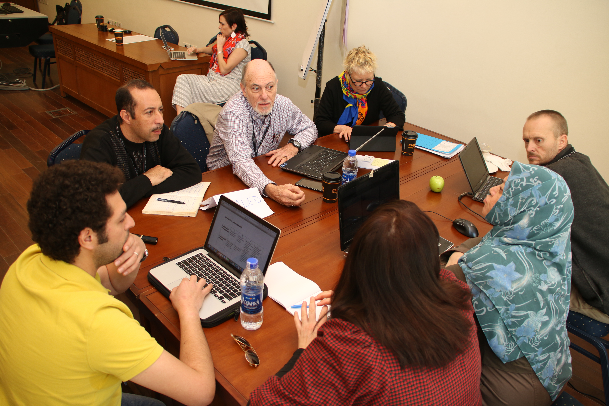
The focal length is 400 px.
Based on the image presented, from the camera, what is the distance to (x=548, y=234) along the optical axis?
129 centimetres

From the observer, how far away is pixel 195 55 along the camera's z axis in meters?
4.48

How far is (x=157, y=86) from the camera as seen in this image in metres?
4.17

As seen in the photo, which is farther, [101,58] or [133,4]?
[133,4]

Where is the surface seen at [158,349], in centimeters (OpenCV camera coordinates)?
(-37, 37, 101)

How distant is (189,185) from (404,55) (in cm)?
261

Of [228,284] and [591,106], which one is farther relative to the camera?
[591,106]

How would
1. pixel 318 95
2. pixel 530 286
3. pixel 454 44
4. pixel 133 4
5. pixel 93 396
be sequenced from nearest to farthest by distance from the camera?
1. pixel 93 396
2. pixel 530 286
3. pixel 454 44
4. pixel 318 95
5. pixel 133 4

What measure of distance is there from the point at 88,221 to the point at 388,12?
350 cm

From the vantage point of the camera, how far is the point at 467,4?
3193 millimetres

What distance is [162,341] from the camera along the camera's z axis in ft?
4.47

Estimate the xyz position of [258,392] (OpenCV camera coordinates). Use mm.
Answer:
(-112, 468, 978)

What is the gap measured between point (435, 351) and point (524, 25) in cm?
298

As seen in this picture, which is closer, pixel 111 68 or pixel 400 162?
pixel 400 162

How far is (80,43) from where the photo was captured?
15.5 ft

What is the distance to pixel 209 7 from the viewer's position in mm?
5199

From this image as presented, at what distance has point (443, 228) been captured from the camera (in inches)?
73.9

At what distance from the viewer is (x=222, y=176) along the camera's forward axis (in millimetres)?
2182

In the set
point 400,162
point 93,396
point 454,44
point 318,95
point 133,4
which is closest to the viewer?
point 93,396

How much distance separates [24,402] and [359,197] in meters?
1.22

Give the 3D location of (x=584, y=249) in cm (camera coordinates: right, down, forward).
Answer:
(120, 20, 171)

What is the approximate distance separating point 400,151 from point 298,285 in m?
1.53

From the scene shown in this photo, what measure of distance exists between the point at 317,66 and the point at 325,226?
102 inches
